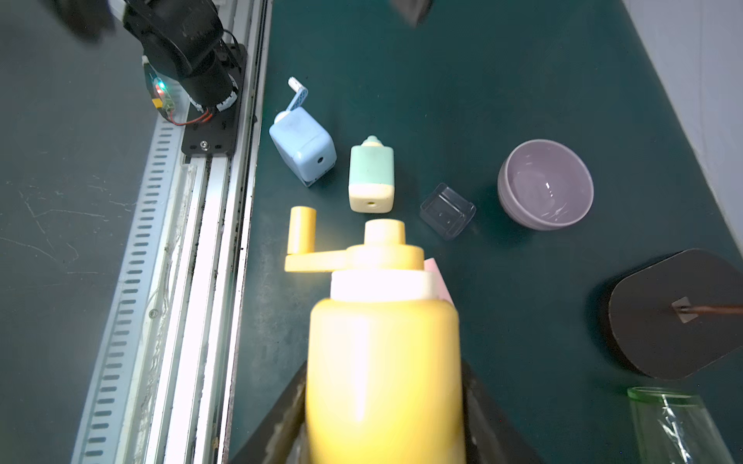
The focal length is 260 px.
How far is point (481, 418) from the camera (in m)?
0.069
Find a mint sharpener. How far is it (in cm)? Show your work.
Pixel: (370, 177)
Opposite edges: (370, 213), (372, 135)
Size in pixels = √((372 − 370)² + (213 − 135)²) = 78 px
Real size ≈ 9.3 cm
Depth = focal length × real size / size in pixels = 260 × 9.3 / 78 = 31.0 cm
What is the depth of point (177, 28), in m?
0.273
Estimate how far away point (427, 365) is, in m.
0.069
